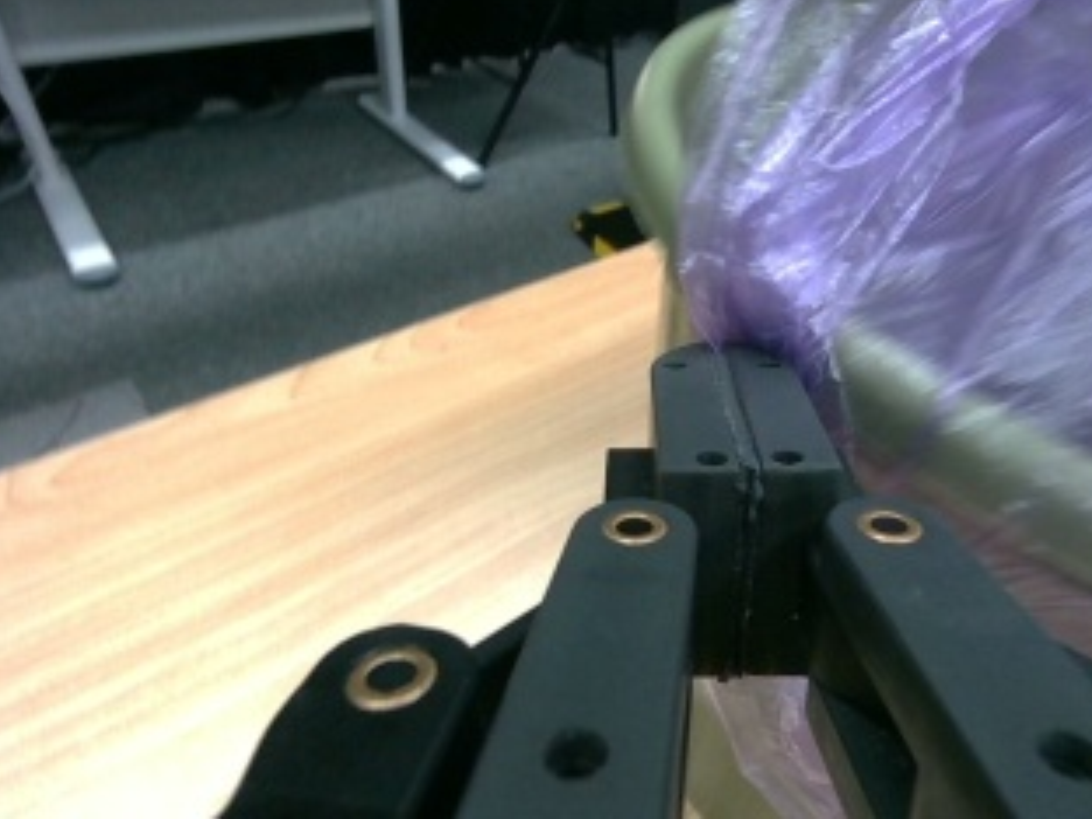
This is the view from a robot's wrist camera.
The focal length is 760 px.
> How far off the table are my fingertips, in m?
0.174 m
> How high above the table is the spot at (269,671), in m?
0.000 m
